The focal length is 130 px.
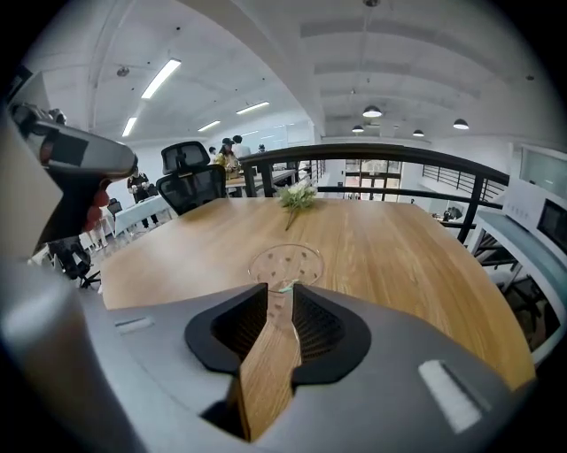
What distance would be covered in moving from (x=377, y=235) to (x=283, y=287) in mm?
287

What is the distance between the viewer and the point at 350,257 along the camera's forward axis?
0.873 feet

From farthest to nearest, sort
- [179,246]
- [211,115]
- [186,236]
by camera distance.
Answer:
[211,115] → [186,236] → [179,246]

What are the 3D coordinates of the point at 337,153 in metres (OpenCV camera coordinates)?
(0.284, -0.366, 0.639)

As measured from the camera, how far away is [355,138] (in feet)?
18.287

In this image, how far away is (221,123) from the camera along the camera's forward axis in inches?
188.42

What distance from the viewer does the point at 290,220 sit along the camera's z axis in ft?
1.521

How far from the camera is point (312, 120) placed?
137.82 inches

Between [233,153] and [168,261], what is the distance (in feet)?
8.199

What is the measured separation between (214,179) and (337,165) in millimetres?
7344

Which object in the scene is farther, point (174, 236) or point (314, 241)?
point (174, 236)

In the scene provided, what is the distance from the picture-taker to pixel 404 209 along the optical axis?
0.456 metres

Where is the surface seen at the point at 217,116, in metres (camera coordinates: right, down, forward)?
(-2.889, -4.645, 4.598)

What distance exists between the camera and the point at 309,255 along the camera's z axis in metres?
0.294

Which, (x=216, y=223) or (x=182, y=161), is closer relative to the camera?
(x=216, y=223)

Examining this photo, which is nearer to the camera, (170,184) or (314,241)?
(314,241)

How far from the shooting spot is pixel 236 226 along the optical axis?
47.7cm

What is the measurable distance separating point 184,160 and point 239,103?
5512 millimetres

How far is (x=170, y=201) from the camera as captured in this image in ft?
2.825

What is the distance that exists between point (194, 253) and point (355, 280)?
409mm

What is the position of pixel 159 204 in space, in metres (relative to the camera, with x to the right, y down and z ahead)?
(-2.559, -0.359, 2.154)

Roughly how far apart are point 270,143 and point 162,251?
5.638 metres

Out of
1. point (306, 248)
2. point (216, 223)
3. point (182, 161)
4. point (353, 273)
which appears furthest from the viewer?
point (182, 161)
